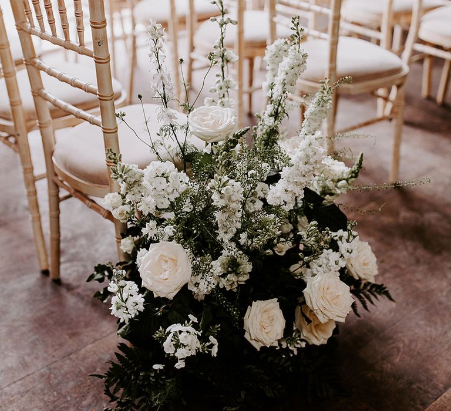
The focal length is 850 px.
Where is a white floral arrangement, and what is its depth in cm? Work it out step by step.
Location: (233, 246)
Opposite edges: (209, 408), (295, 20)
Size in pixels = sqrt((295 - 209)^2 + (408 - 20)^2) = 397 px
True size: about 85.2 cm
Depth = focal length * true size / size in pixels = 850 * 85.2 / 397 = 182.4 cm
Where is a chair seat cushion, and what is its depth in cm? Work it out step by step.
Location: (91, 146)
Opposite edges: (53, 160), (185, 121)
Size in pixels = sqrt((185 - 53)^2 + (160 - 121)^2) = 138 px
True size: about 32.4 cm
Depth = focal length * true size / size in pixels = 850 * 32.4 / 138 = 199.6 cm
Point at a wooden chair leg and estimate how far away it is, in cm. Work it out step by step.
Location: (33, 204)
Opposite edges: (21, 138), (46, 273)
Size in pixels = sqrt((46 - 21)^2 + (273 - 138)^2) = 137 px
True size: about 36.5 cm
Depth = focal length * true size / size in pixels = 850 * 36.5 / 137 = 226.5 cm
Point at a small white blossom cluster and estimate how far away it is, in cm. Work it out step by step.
Location: (158, 63)
Opposite edges: (152, 19), (166, 101)
Size in pixels = sqrt((166 - 152)^2 + (101 - 19)^2) = 83 px
True size: about 16.9 cm
Depth = focal length * true size / size in pixels = 850 * 16.9 / 83 = 173.1 cm
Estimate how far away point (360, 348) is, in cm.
206.1
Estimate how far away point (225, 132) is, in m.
1.763
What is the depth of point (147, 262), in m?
1.759
